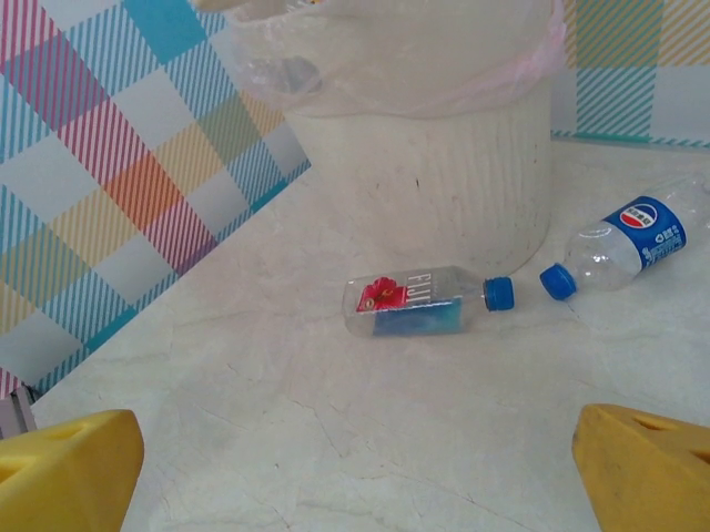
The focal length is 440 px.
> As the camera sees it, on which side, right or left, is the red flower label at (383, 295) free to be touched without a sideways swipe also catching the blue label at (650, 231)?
Left.
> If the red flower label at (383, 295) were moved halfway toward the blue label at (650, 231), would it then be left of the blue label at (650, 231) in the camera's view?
Yes.
